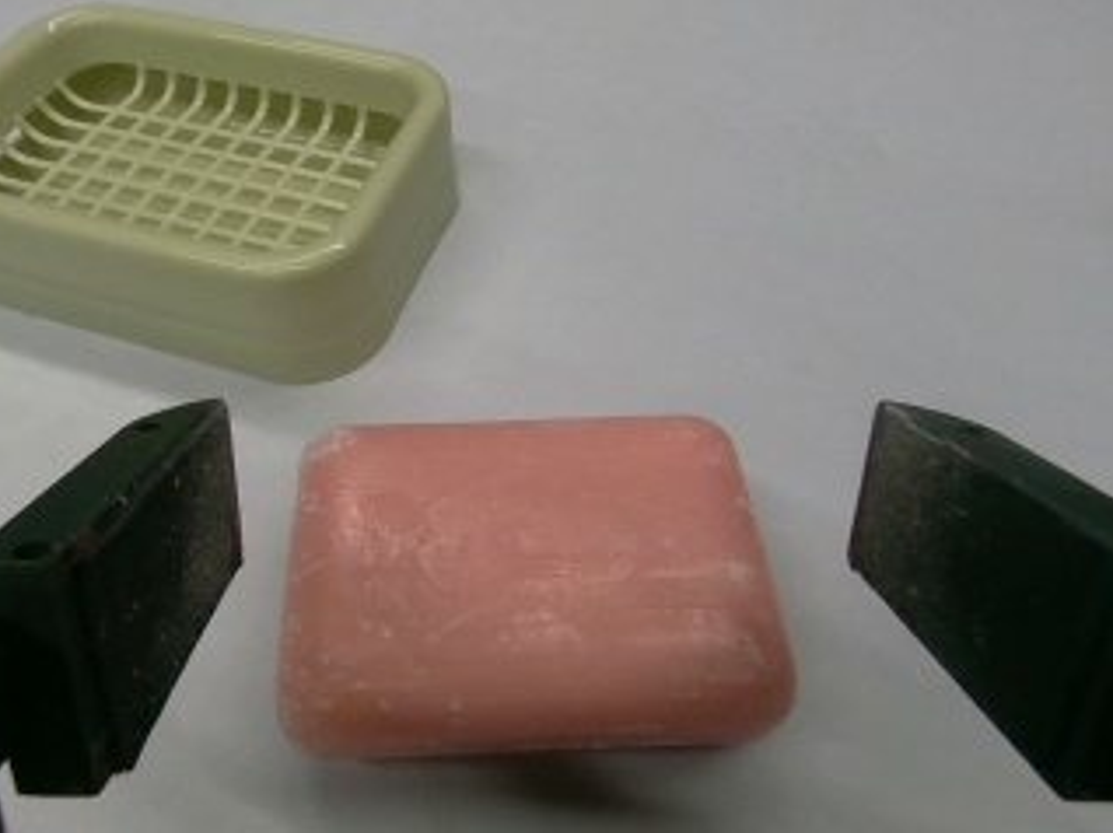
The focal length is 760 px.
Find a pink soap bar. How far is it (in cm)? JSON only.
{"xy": [530, 596], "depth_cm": 11.3}
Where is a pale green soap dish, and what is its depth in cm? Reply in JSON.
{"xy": [169, 180], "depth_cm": 19.2}
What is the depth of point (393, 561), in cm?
11.6
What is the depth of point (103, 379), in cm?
17.5
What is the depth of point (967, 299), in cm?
18.7
